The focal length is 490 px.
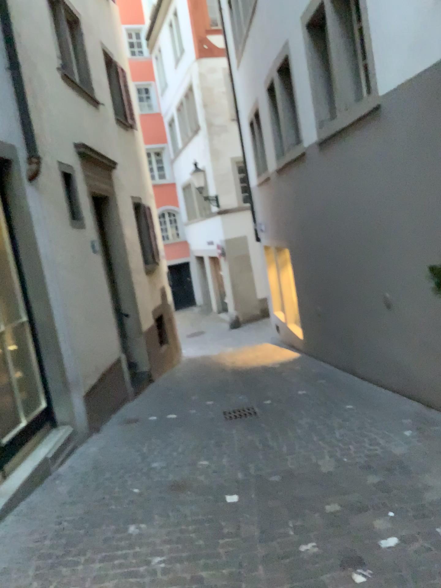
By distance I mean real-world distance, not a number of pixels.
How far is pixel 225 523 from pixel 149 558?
0.49 metres

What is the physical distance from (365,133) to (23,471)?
4.26 metres

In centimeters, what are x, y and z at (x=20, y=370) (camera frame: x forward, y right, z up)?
(442, -178, -74)

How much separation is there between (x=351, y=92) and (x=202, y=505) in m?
3.96

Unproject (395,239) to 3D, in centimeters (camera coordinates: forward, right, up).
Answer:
(452, 160, 44)

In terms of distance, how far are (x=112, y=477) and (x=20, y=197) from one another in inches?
104

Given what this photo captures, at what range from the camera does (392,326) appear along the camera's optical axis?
4.87 m

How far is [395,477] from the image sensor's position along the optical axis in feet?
10.3

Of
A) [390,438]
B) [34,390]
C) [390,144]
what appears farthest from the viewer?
[34,390]

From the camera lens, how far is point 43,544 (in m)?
2.95

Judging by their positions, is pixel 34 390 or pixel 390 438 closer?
pixel 390 438

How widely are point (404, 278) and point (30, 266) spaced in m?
3.51

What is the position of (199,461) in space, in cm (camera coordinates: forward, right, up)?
(407, -16, -144)

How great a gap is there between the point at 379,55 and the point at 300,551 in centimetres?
386

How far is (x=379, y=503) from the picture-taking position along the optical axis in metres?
2.85

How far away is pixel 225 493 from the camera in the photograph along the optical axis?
132 inches

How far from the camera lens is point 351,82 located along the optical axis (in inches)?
189

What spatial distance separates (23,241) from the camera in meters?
4.68

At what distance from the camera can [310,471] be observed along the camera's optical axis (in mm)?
3510

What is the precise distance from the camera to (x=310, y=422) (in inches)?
182

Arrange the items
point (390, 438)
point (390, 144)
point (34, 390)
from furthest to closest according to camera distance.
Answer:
point (34, 390), point (390, 144), point (390, 438)

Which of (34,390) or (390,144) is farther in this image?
(34,390)
